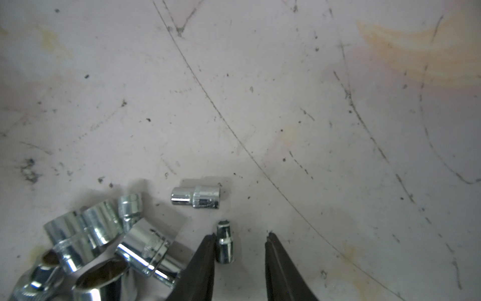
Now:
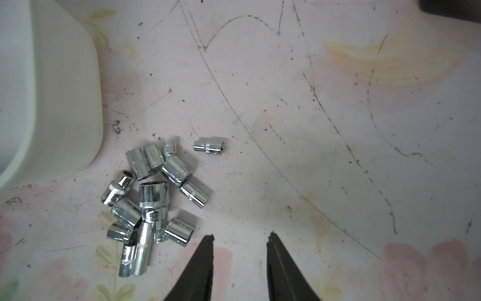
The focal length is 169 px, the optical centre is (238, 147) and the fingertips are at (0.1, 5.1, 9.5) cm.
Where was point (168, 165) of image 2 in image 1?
[130, 239]
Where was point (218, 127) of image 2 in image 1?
[209, 160]
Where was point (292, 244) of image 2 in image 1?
out of view
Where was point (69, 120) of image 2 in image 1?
out of view
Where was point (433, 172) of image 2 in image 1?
out of view
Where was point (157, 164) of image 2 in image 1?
[109, 237]
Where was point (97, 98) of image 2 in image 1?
out of view
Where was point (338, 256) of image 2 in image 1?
out of view
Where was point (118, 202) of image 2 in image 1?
out of view
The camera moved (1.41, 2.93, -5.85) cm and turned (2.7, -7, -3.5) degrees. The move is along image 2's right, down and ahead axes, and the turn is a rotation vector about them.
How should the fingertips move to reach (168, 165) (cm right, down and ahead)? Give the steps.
Same point in image 1: (130, 239)
Lens distortion: small
Corrected for the turn = (130, 239) rotated by (-2.7, 7, 3.5) degrees = (150, 237)
Shift in y = 237 − 165 = 72 px
Pixels from centre = 237 − 147 = 90 px
Depth = (focal length × move down − pixels from centre × move ahead) / shift = (169 × 2.93 − 90 × (-5.85)) / 72 = (495.17 − (-526.5)) / 72 = 1021.67 / 72 = 14.2 cm
Right of the camera = (x − centre x) × depth / focal length = (168 − 238) × 14.2 / 169 = -5.9 cm
Down from the camera = (y − centre y) × depth / focal length = (165 − 147) × 14.2 / 169 = 1.5 cm
From the fingertips = (right, down, depth) − fingertips = (-5.9, 1.5, 14.2) − (0.1, 5.1, 9.5) = (-6.0, -3.6, 4.7) cm
Between the fingers? no
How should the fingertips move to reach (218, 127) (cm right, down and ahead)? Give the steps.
Same point in image 1: (209, 160)
Lens distortion: small
Corrected for the turn = (209, 160) rotated by (-2.7, 7, 3.5) degrees = (229, 167)
Shift in y = 167 − 127 = 40 px
Pixels from centre = 167 − 147 = 20 px
Depth = (focal length × move down − pixels from centre × move ahead) / shift = (169 × 2.93 − 20 × (-5.85)) / 40 = (495.17 − (-117)) / 40 = 612.17 / 40 = 15.3 cm
Right of the camera = (x − centre x) × depth / focal length = (218 − 238) × 15.3 / 169 = -1.8 cm
Down from the camera = (y − centre y) × depth / focal length = (127 − 147) × 15.3 / 169 = -1.8 cm
From the fingertips = (right, down, depth) − fingertips = (-1.8, -1.8, 15.3) − (0.1, 5.1, 9.5) = (-1.9, -6.9, 5.8) cm
Between the fingers? no
